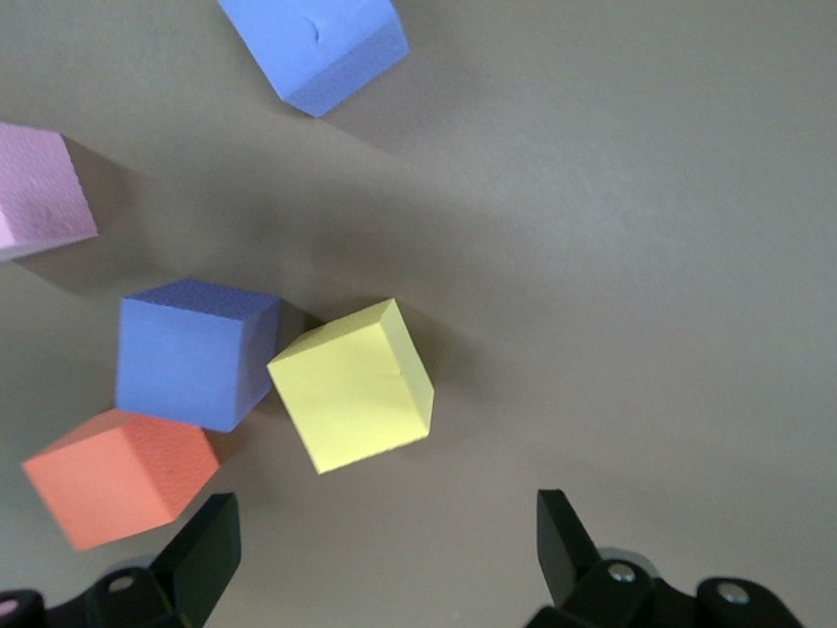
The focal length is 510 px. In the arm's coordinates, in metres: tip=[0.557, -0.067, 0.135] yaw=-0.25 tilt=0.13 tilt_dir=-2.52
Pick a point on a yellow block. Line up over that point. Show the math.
Yellow block: pixel (353, 386)
Going straight down, the gripper lands at: (411, 404)
Offset right in the image ≈ -0.027 m
Offset up in the image ≈ 0.010 m
Image right, in the arm's axes = (cos(yaw), sin(yaw)) = (cos(-0.25), sin(-0.25)) = (0.969, -0.247)
Image up, in the arm's axes = (-sin(yaw), cos(yaw)) = (0.247, 0.969)
Move = offset right · image right + offset up · image up = -0.027 · (0.969, -0.247) + 0.010 · (0.247, 0.969) = (-0.024, 0.016) m
Target = tip + move = (0.557, -0.067) + (-0.024, 0.016) = (0.533, -0.051) m
Distance to move = √((-0.024)² + 0.016²) = 0.029 m
Lined up before moving (within 0.02 m)? 0.029 ≥ 0.02, so no
